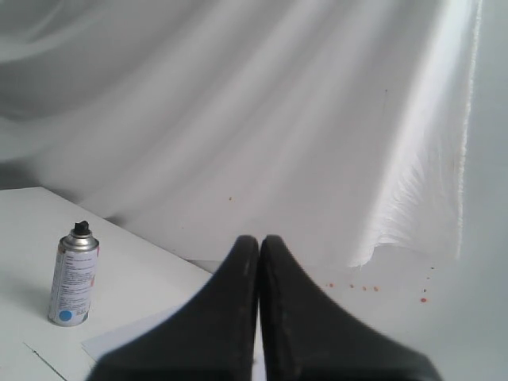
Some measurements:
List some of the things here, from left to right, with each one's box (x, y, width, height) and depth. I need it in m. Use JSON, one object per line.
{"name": "white curtain", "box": [0, 0, 481, 267], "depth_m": 0.696}
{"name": "silver spray can", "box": [48, 221, 51, 105], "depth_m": 0.586}
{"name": "white paper sheet", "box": [82, 307, 97, 54], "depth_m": 0.589}

